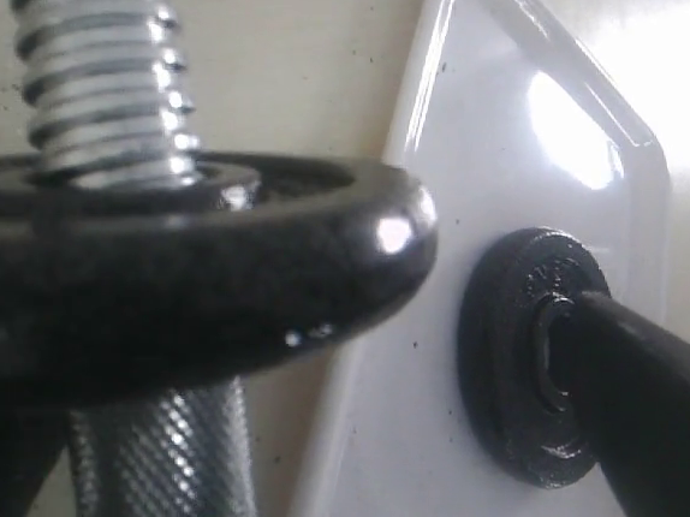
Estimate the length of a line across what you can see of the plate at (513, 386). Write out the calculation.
Real size ~ 8.8 cm
Edges: (519, 477), (540, 227)
Size in the image = sqrt((540 - 519)**2 + (477 - 227)**2) = 251 px
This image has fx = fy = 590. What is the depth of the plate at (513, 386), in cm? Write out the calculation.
Depth = focal length * real size / size in the image = 590 * 8.8 / 251 = 20.7 cm
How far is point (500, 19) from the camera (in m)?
0.249
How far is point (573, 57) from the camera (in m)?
0.284
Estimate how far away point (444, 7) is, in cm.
22.4
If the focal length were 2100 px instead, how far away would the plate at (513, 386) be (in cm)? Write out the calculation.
Depth = focal length * real size / size in the image = 2100 * 8.8 / 251 = 73.6 cm
